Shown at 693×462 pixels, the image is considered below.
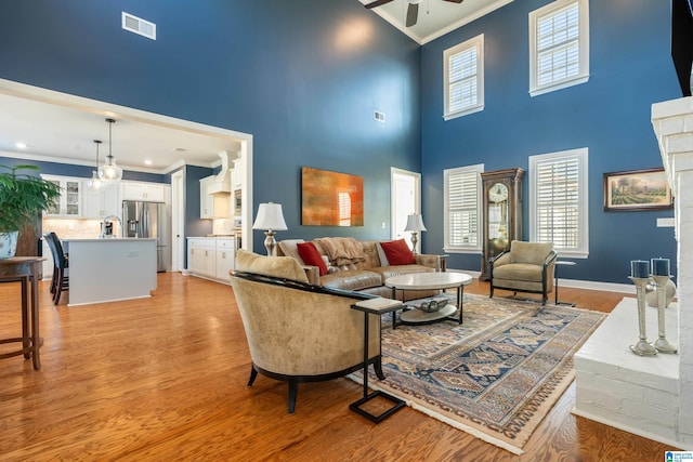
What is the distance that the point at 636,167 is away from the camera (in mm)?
4906

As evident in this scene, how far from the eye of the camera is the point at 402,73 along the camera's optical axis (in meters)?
7.21

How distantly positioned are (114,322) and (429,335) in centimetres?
331

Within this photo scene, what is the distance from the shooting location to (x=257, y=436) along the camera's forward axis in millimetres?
1545

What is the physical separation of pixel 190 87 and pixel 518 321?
4731mm

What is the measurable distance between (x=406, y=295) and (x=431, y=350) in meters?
1.61

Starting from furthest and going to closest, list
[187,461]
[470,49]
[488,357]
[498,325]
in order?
[470,49] → [498,325] → [488,357] → [187,461]

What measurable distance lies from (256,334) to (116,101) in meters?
3.32

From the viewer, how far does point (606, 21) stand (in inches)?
205

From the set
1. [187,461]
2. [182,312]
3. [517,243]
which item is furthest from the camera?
[517,243]

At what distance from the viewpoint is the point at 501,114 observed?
6.37 m

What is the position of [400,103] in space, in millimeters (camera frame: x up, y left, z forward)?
(2762, -1159, 7129)

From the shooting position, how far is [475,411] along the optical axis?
67.9 inches

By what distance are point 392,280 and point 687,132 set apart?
243cm

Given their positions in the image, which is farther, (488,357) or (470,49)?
(470,49)

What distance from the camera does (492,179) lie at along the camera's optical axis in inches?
239

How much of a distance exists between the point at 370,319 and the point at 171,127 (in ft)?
11.7

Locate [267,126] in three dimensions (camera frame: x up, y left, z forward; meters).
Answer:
(1.59, 1.19, 4.98)

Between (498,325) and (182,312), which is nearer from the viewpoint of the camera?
(498,325)

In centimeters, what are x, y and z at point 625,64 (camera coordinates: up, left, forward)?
(255, -427, 505)

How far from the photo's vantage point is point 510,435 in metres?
1.52

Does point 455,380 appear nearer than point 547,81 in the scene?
Yes

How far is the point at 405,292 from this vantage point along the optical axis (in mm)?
4211
